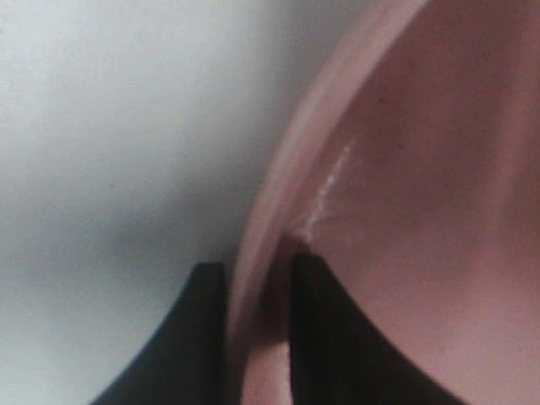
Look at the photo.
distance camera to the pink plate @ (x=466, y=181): 5.2 inches
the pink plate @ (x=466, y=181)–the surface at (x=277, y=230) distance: 1.6 inches
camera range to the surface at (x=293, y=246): 5.0 inches
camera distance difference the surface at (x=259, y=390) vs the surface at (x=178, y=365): 1.9 inches
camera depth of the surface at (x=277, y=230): 4.8 inches
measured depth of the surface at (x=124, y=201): 4.6 inches
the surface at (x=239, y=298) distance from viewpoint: 4.8 inches
